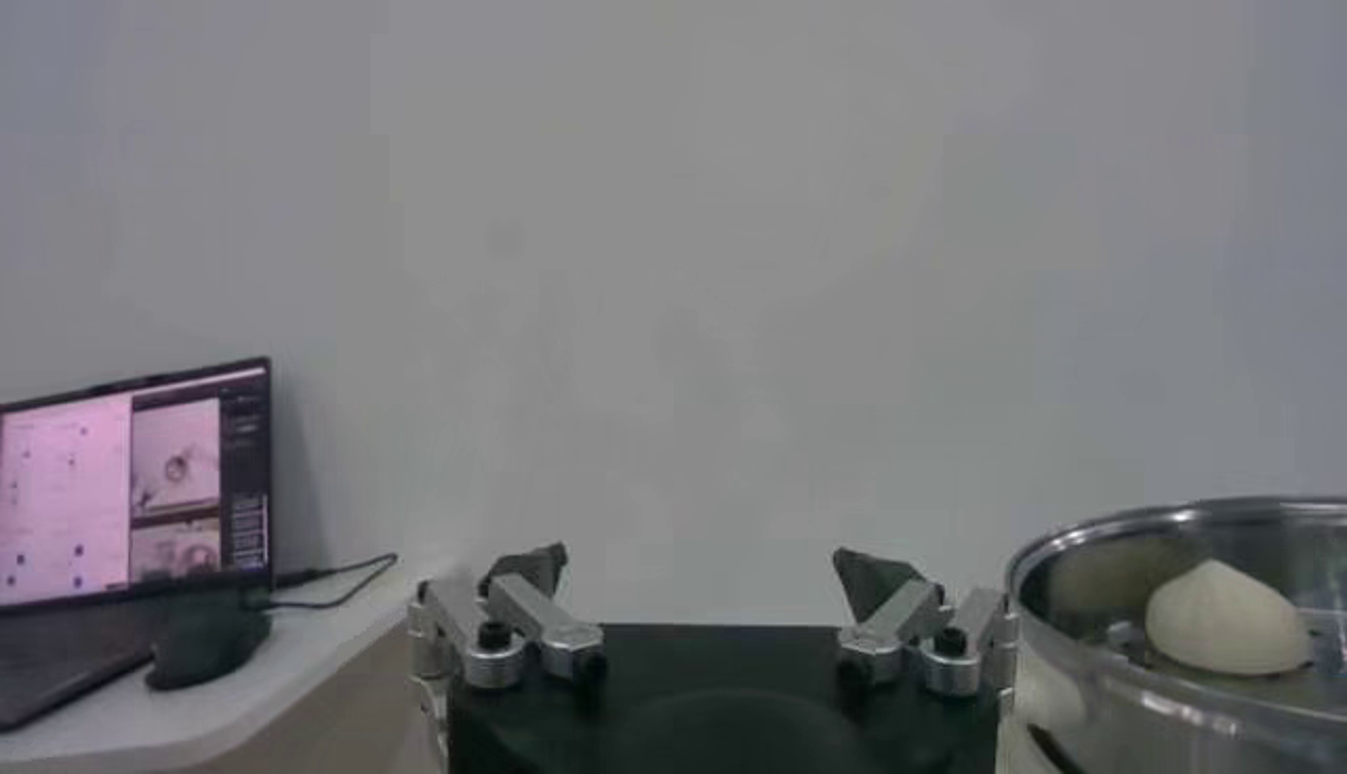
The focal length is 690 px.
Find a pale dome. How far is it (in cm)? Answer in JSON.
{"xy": [1223, 619], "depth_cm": 39.9}
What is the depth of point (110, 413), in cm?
77.6
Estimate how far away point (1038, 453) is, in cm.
65.5
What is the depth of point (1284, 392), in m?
0.62
